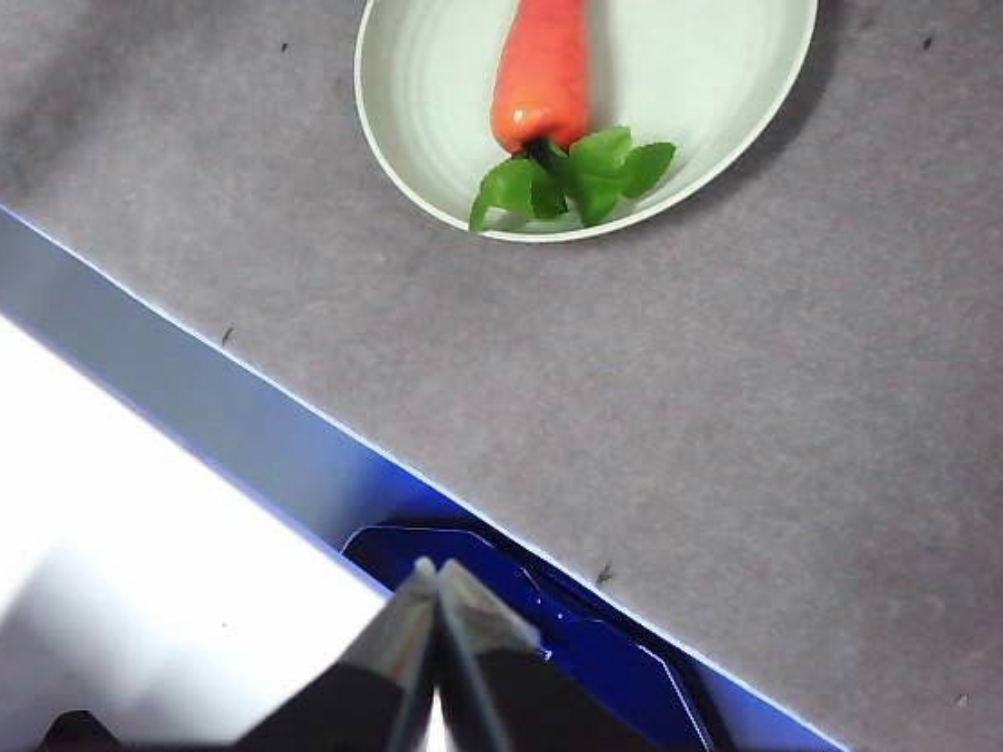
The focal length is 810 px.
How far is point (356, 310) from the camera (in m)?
0.39
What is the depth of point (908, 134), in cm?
32.1
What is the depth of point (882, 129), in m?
0.32
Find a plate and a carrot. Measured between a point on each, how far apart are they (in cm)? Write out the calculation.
Plate: at (696, 73), depth ≈ 35.1 cm
Carrot: at (543, 71), depth ≈ 33.6 cm
Offset across the image ≈ 6.8 cm
Depth offset = 35.1 - 33.6 = 1.5 cm
Distance = √(offset across the image² + depth offset²) = √(6.8² + 1.5²) = 7.0 cm
